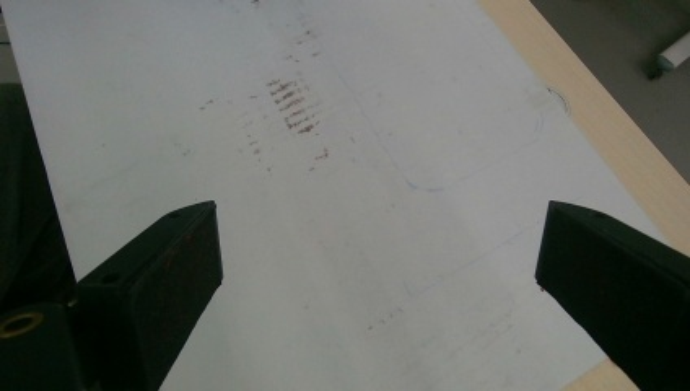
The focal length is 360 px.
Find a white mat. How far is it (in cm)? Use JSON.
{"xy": [366, 245], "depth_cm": 32.5}
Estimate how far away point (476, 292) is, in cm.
31.6
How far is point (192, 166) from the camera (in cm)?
33.9
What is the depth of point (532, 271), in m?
0.326
